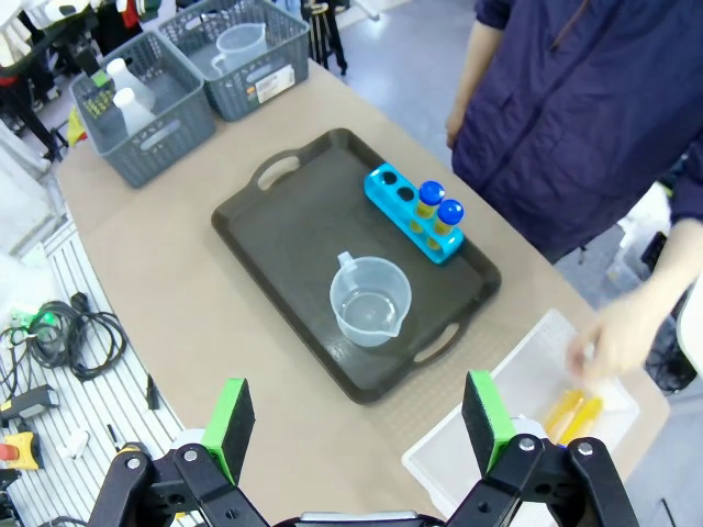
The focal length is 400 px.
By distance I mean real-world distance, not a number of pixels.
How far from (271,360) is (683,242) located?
0.595m

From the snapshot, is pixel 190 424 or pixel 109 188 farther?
pixel 109 188

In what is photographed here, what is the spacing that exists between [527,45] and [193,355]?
2.223 feet

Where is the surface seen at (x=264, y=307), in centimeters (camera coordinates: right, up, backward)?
(-13.2, -5.5, -58.4)

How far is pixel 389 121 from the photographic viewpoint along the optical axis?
27.91 inches

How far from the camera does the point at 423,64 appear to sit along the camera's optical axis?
6.649ft

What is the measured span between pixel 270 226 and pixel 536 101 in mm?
457

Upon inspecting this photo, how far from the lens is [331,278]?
0.594 meters

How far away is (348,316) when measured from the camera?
56.8 centimetres

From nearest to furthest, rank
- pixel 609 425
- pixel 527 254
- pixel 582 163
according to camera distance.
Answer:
pixel 609 425 < pixel 582 163 < pixel 527 254

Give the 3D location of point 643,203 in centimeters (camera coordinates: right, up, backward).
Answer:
(144.3, 33.5, -159.2)

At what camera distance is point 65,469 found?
601 mm

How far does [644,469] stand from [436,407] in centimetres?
150.0

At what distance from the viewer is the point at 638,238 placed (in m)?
1.503

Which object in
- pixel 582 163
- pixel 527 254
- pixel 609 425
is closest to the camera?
pixel 609 425

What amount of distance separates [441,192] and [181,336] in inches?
17.14

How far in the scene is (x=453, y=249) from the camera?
0.561m

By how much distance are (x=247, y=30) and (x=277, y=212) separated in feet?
1.305

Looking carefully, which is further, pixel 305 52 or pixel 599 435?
pixel 305 52

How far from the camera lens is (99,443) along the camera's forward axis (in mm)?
629

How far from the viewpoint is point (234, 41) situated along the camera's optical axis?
0.690m

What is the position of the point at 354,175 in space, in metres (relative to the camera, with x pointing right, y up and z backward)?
(0.003, 0.162, -0.662)

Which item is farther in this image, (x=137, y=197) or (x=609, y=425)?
(x=137, y=197)
